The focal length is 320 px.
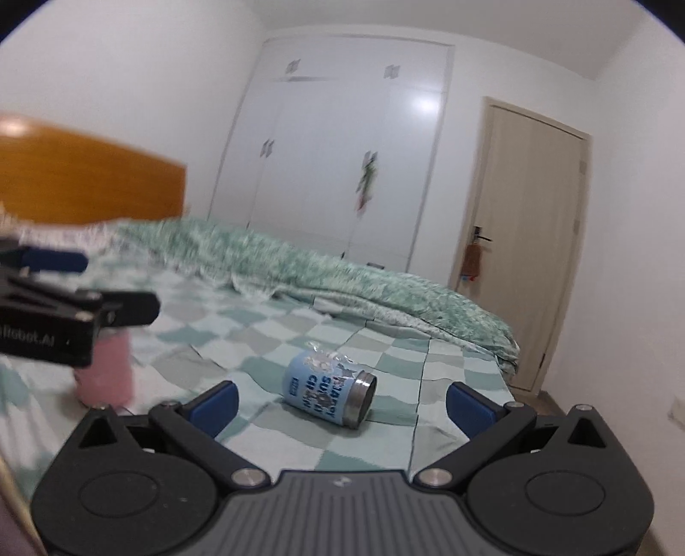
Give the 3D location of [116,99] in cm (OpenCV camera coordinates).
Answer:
(-135.5, -124.1, 119.9)

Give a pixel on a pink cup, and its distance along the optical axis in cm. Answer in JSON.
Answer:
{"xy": [107, 377], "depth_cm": 26.4}

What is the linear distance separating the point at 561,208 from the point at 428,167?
1.030 m

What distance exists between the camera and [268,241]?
1329 millimetres

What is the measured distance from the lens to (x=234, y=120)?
231.7 cm

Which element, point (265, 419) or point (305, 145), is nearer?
point (265, 419)

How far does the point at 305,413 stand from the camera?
407 millimetres

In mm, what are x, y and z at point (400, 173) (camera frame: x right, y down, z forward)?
(392, -955, 2071)

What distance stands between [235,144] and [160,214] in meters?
0.967

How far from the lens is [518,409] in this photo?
0.082m

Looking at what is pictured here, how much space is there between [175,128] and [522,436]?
249.5 cm

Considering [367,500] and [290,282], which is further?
[290,282]

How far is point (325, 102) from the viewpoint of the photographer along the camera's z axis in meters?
2.123

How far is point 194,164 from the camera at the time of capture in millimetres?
2100

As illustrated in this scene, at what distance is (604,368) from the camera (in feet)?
4.270

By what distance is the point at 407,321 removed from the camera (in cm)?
94.5

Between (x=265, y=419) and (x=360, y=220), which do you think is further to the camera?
(x=360, y=220)

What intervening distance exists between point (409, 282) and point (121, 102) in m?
1.951
